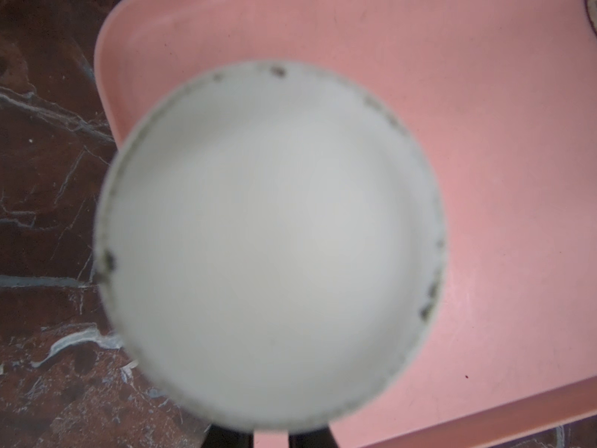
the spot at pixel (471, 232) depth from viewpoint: 15.2 centimeters
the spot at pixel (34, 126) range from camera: 12.5 centimeters
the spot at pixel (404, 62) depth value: 13.9 centimeters
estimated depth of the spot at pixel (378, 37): 13.6 centimeters
